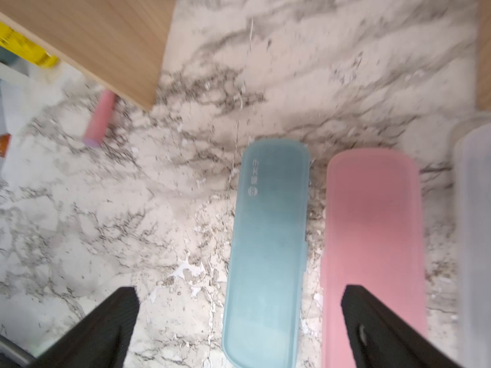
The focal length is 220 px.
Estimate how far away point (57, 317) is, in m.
0.33
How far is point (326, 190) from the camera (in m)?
0.22
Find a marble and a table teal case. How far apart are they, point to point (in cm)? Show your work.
Marble: pixel (338, 65), depth ≈ 24.8 cm
Table teal case: pixel (268, 261), depth ≈ 22.3 cm
Difference across the image ≈ 21.3 cm
Depth difference = 24.8 − 22.3 = 2.5 cm
Total distance = √(difference across the image² + depth difference²) = √(21.3² + 2.5²) = 21.4 cm
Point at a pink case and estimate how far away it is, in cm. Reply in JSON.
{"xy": [373, 249], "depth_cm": 19.5}
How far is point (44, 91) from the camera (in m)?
0.42
